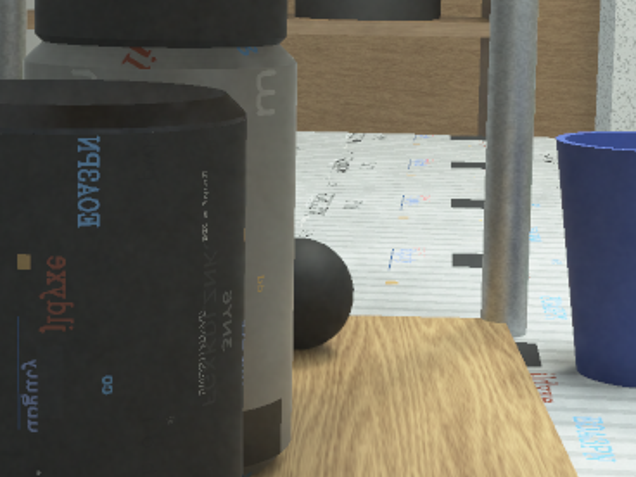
**closest to cam between the spot at (517, 18) and the can at (61, 370)?**
The can at (61, 370)

**Looking from the camera, how much further away is the spot at (9, 40) than the spot at (64, 434)?**
31.7 cm

**depth from camera for the spot at (111, 18)**
40.5 cm

